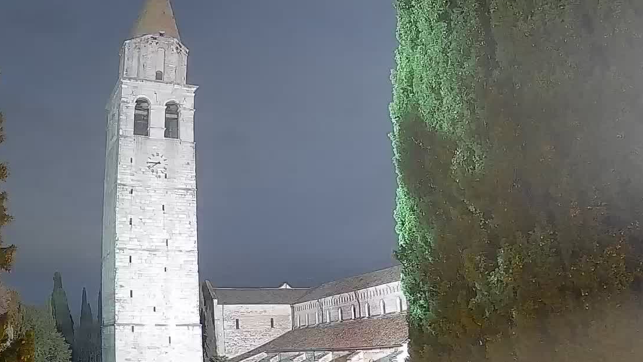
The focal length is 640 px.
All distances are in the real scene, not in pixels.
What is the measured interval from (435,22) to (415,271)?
1.81 m

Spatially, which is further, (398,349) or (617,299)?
(398,349)

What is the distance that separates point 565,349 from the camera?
11.3 ft

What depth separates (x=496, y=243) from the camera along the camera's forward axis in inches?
155

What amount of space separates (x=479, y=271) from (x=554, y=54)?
4.54 feet

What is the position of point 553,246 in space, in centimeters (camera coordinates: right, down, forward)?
(136, 38, 370)

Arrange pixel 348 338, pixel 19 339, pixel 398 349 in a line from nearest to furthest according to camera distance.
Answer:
pixel 19 339 < pixel 398 349 < pixel 348 338

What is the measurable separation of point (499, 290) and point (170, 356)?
27.9 metres

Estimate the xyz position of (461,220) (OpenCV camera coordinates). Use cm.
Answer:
(90, 26, 410)

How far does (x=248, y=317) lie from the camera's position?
1564 inches

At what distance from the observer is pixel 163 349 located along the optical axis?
2930cm

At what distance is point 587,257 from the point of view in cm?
359

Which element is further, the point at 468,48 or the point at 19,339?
the point at 468,48

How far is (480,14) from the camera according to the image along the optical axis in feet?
14.3

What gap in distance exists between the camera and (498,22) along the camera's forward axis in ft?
13.4

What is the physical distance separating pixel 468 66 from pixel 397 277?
26622 mm

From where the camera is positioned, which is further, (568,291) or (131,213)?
(131,213)

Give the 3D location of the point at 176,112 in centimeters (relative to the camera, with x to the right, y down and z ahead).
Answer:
(-734, -342, 3254)

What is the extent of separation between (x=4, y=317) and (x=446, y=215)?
9.07 feet

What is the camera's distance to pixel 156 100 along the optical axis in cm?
3195

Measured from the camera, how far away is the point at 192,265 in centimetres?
3107

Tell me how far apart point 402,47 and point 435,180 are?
4.18 feet

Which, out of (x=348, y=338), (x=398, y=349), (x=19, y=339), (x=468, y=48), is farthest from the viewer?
(x=348, y=338)
